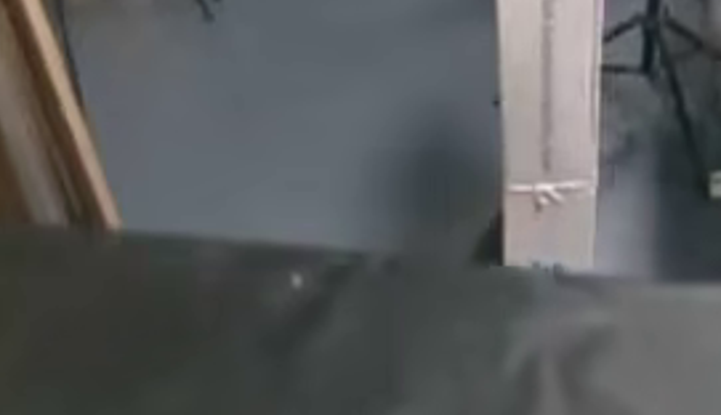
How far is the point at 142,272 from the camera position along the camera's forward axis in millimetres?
486

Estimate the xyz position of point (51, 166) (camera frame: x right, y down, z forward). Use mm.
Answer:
(-459, -62, 1283)

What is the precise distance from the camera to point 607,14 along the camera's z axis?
9.201ft

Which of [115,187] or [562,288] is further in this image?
[115,187]

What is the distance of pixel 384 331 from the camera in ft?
1.39

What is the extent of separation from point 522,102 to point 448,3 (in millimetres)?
2006

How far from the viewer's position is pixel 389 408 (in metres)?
0.38

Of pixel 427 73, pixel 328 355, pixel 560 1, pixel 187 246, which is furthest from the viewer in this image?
pixel 427 73

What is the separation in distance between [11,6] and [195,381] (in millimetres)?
904

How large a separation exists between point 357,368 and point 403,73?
2.27m

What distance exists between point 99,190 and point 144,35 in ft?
6.68

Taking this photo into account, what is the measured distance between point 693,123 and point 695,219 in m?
0.39

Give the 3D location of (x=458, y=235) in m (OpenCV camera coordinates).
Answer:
(0.204, 0.063, 1.898)

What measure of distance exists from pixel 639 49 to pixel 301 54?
0.99 metres

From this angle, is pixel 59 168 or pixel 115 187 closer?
pixel 59 168

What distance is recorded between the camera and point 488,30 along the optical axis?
2.81 metres

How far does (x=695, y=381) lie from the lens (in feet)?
1.24

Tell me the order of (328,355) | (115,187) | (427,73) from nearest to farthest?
(328,355)
(115,187)
(427,73)

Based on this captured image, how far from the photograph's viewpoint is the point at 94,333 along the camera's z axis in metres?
0.44

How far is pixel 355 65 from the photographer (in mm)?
2697

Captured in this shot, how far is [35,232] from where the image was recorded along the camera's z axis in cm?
53.4

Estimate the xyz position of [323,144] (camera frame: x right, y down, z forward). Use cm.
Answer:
(-10.2, -15.7, 230.3)

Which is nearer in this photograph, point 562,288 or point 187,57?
point 562,288
